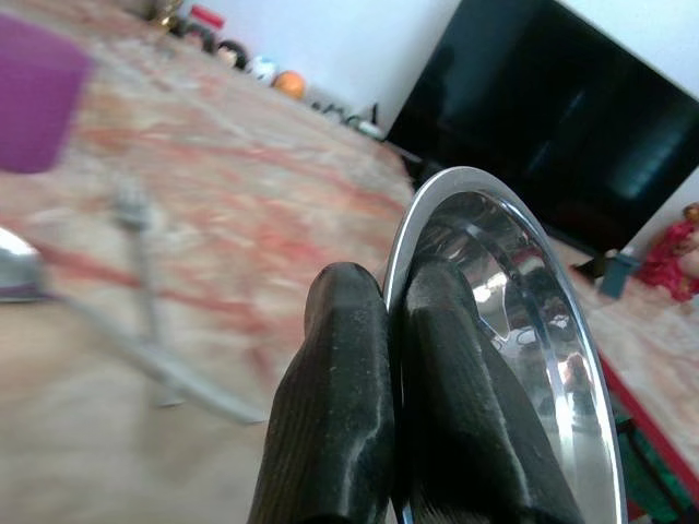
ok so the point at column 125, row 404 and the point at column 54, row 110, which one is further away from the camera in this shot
the point at column 54, row 110
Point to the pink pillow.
not in frame
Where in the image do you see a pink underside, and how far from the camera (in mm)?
not found
